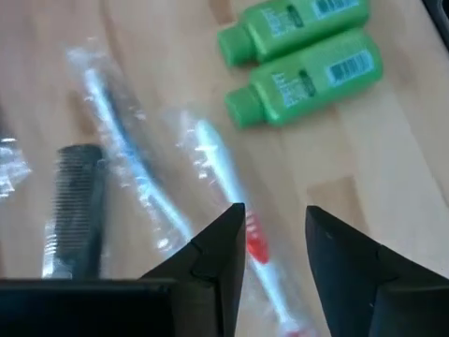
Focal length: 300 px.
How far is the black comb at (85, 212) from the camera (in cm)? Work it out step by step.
Actual size: about 3.2 cm
Edge pixels: (53, 209), (104, 214)
Apparent size = sqrt((104 - 53)^2 + (214 - 209)^2) = 51 px
Depth = focal length * actual size / apparent size = 300 * 3.2 / 51 = 18.8 cm
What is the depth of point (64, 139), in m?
0.202
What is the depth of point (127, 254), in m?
0.185
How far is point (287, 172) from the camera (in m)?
0.205
